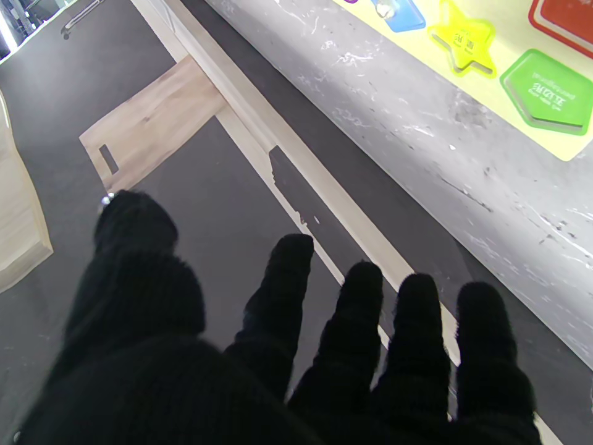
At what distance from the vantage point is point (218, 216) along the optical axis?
0.60 meters

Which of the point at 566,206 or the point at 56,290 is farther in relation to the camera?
the point at 56,290

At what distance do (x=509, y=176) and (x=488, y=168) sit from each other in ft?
0.06

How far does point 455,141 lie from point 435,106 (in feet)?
0.12

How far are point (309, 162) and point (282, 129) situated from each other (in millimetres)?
88

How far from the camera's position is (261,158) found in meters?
0.61

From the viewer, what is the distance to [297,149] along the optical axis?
59.5 centimetres

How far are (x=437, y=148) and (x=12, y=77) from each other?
0.99 meters

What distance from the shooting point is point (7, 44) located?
2.64 metres

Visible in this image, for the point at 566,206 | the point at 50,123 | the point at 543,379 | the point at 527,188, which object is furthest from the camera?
the point at 50,123

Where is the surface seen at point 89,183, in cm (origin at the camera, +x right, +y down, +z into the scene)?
(-40.4, -7.7, 65.2)

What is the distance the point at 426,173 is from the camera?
0.39m

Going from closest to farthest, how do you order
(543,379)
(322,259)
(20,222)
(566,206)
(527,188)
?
(566,206), (527,188), (543,379), (322,259), (20,222)

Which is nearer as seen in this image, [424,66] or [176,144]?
[424,66]

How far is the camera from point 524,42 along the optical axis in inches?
6.16

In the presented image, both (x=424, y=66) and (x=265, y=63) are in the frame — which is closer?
(x=424, y=66)

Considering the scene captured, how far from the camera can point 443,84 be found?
24.1 cm

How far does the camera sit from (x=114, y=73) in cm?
74.4

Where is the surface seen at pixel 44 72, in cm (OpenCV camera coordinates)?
(-59.8, -35.6, 78.0)

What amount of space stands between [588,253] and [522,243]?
0.08 m

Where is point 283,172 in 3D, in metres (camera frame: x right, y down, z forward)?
(-0.023, -0.088, 0.593)

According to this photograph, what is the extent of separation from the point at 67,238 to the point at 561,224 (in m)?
0.72

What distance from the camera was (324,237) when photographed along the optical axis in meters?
0.54
